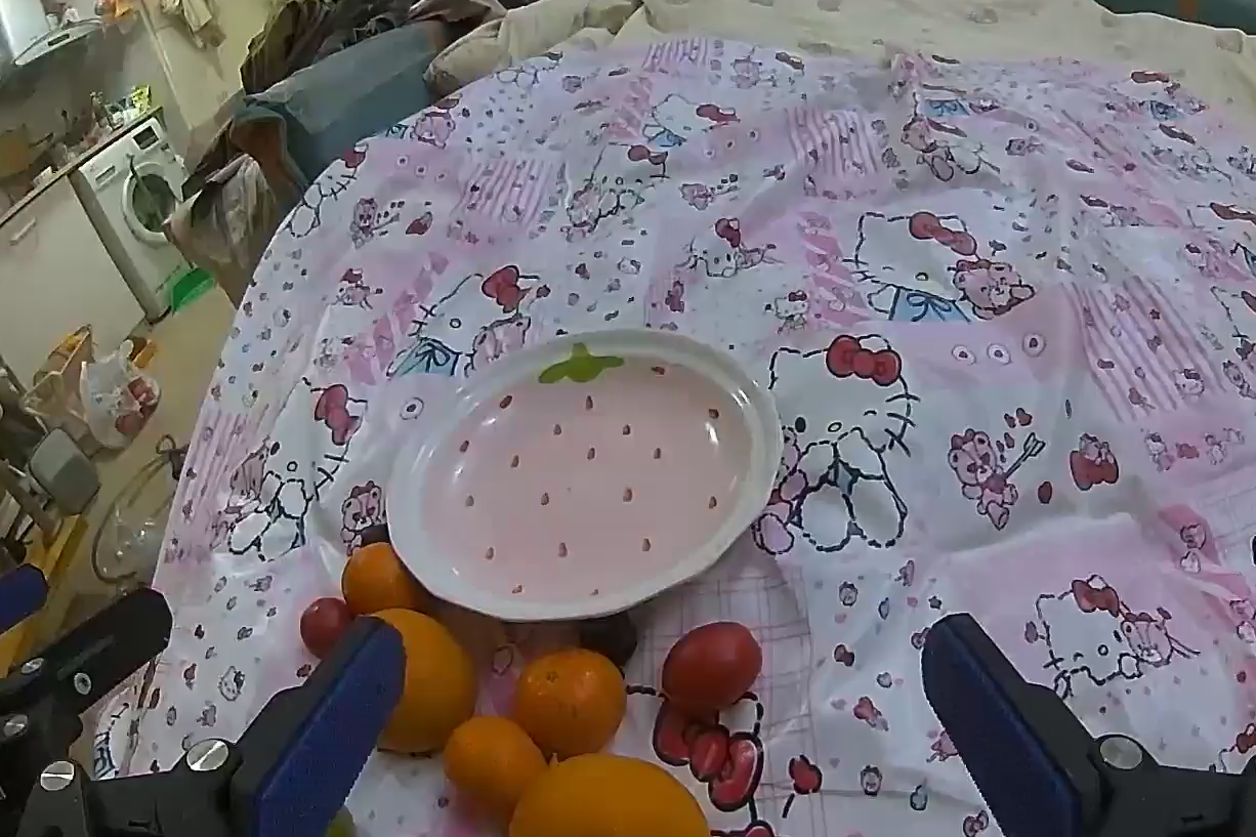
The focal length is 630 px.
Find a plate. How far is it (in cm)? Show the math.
Location: (594, 469)
Edges: (388, 513), (780, 439)
Size in pixels = sqrt((780 - 388)^2 + (513 - 439)^2) = 399 px
Actual size ≈ 19.3 cm
Depth = focal length * actual size / size in pixels = 630 * 19.3 / 399 = 30.5 cm
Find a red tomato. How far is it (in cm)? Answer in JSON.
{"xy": [714, 664], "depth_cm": 21.9}
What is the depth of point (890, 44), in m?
0.80
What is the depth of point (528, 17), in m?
0.84
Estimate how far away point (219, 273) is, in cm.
79.2
